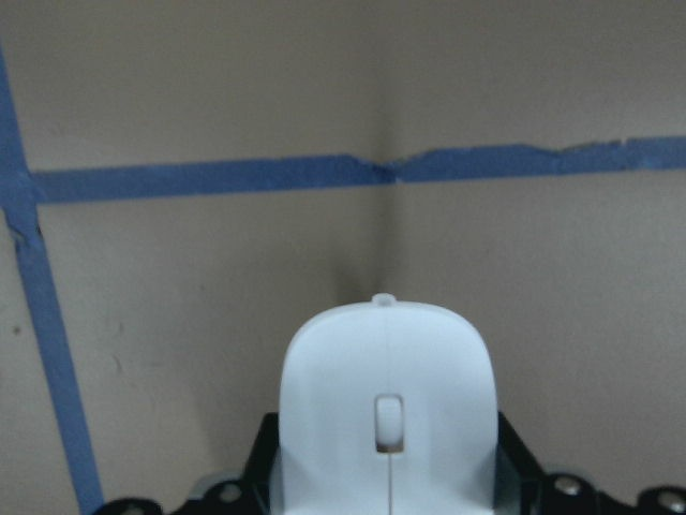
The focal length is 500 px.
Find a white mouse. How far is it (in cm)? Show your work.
Pixel: (389, 407)
Endpoints: (280, 404), (495, 404)
Apparent span = 495 − 280 = 215 px
Actual span ≈ 5.6 cm
Depth = focal length × actual span ÷ apparent span = 500 × 5.6 ÷ 215 = 13.0 cm
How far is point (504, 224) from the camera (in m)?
0.161
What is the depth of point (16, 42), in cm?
14.1
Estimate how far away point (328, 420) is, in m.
0.128
